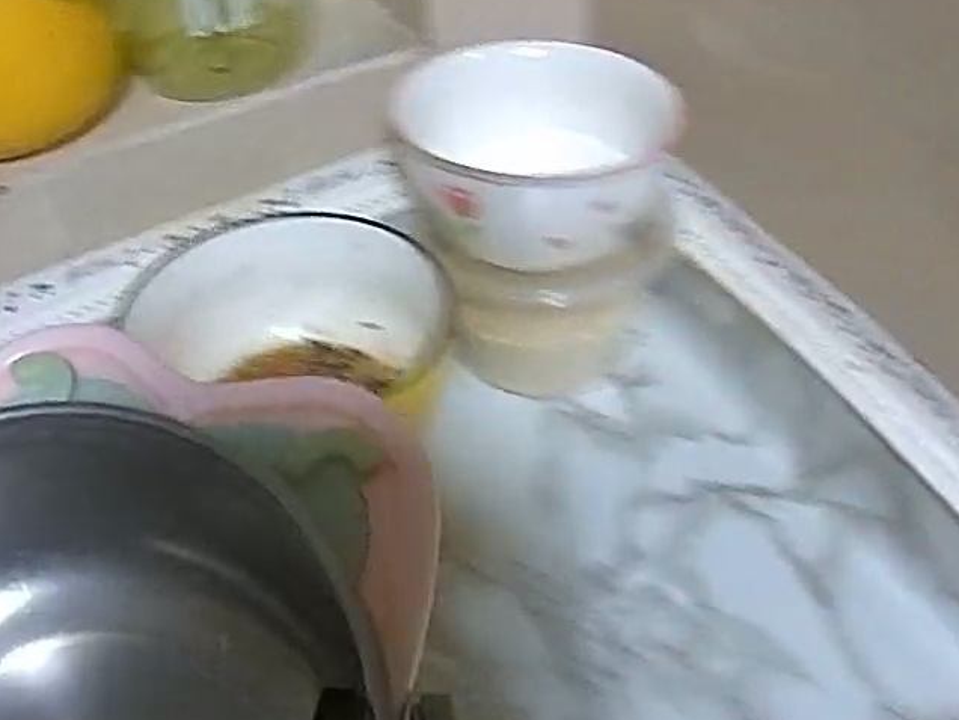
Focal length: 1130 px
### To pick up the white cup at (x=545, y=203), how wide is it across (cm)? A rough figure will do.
Around 10 cm, I'd say.

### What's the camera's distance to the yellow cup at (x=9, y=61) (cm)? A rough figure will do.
Roughly 40 cm from the viewpoint.

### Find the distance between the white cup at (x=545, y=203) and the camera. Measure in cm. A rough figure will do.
It's about 39 cm away.

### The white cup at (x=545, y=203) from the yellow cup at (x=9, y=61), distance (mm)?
approx 211 mm

